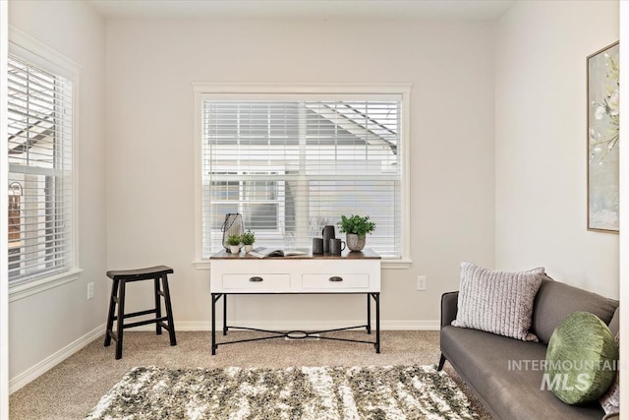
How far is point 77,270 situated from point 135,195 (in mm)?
789

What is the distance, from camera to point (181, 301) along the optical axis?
12.0 ft

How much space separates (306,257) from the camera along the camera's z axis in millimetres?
3086

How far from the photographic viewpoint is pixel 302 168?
373 centimetres

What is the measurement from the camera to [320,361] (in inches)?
115

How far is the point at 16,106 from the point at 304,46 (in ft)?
7.18

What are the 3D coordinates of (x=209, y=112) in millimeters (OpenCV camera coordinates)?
(-924, -859, 3676)

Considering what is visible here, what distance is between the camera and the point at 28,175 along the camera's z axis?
274 centimetres

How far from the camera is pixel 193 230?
3645 millimetres

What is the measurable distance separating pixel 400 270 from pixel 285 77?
6.46 ft

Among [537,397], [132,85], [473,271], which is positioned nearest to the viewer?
[537,397]

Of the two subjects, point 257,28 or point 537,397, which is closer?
point 537,397

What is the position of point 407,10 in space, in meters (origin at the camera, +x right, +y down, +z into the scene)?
(0.77, -1.65, 3.44)

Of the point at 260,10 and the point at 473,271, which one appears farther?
the point at 260,10

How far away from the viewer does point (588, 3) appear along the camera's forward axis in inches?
96.0

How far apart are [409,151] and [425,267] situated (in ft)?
3.36

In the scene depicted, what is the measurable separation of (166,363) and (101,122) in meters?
2.08

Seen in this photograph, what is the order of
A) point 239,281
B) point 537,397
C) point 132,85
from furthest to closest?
1. point 132,85
2. point 239,281
3. point 537,397

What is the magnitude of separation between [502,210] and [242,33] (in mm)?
2705

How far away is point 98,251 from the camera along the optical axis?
350 cm

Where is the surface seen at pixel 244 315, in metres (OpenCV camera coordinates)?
(-0.62, 0.92, 3.65)

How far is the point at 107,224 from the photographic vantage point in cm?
362

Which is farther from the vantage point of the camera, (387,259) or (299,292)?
(387,259)
